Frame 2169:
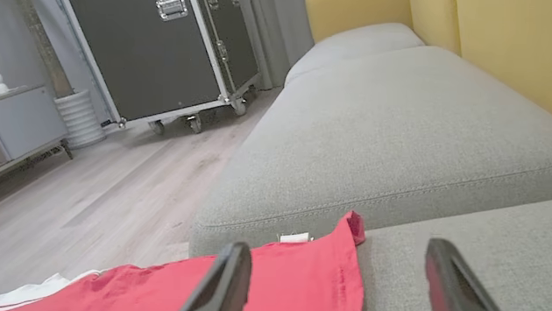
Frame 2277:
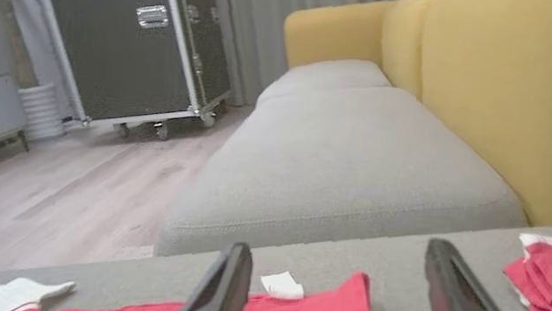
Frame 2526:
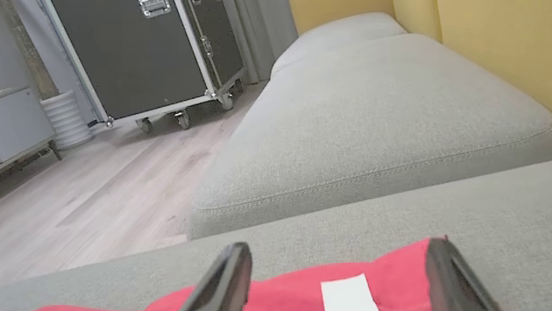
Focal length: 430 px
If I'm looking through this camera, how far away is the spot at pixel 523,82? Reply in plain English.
In camera coordinates, the spot at pixel 523,82 has a depth of 0.72 metres.

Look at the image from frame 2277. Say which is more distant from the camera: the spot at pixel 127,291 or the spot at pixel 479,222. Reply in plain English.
Of the pair the spot at pixel 127,291 and the spot at pixel 479,222, the one farther out is the spot at pixel 479,222.

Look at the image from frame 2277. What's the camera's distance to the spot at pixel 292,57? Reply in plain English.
Measured from the camera, the spot at pixel 292,57 is 2.85 metres away.

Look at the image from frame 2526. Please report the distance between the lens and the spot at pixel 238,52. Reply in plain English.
The camera is separated from the spot at pixel 238,52 by 3.43 metres.

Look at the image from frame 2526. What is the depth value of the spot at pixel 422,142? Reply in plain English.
The range from the camera to the spot at pixel 422,142 is 0.56 metres.

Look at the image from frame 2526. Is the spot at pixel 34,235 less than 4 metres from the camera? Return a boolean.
True

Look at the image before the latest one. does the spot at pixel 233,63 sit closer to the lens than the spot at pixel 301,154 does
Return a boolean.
False

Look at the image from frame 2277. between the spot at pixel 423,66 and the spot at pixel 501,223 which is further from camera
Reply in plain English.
Of the spot at pixel 423,66 and the spot at pixel 501,223, the more remote from the camera is the spot at pixel 423,66.

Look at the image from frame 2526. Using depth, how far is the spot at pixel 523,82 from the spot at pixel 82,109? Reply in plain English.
The distance separating the spot at pixel 523,82 and the spot at pixel 82,109 is roughly 3.49 metres.

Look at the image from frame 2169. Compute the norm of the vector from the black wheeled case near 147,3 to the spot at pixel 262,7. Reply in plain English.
Going straight from the black wheeled case near 147,3 to the spot at pixel 262,7 covers 1.19 metres.

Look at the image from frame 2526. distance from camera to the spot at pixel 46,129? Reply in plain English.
The spot at pixel 46,129 sits 2.94 metres from the camera.

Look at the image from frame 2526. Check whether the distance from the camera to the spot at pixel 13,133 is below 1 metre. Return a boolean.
False

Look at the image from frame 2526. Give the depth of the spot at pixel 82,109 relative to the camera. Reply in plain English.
The depth of the spot at pixel 82,109 is 3.63 metres.

